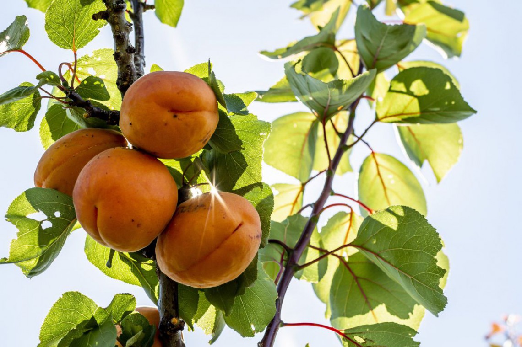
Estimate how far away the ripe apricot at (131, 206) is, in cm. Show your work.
Edges: (72, 196), (178, 196)
Real size ~ 4.9 cm
Size in the image = 178 - 72 = 106 px
Focal length ~ 1610 px
Distance from the camera = focal length * real size / size in the image = 1610 * 4.9 / 106 = 74.4 cm
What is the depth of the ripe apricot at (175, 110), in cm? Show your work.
Edges: (120, 115), (219, 115)
Real size ~ 4.6 cm
Size in the image = 219 - 120 = 99 px
Distance from the camera = focal length * real size / size in the image = 1610 * 4.6 / 99 = 74.8 cm
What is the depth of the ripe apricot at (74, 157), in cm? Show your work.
Edges: (41, 187), (106, 129)
Real size ~ 4.2 cm
Size in the image = sqrt((106 - 41)**2 + (187 - 129)**2) = 87 px
Distance from the camera = focal length * real size / size in the image = 1610 * 4.2 / 87 = 77.7 cm
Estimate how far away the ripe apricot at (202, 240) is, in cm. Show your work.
Edges: (157, 238), (261, 238)
Real size ~ 4.9 cm
Size in the image = 261 - 157 = 104 px
Distance from the camera = focal length * real size / size in the image = 1610 * 4.9 / 104 = 75.9 cm
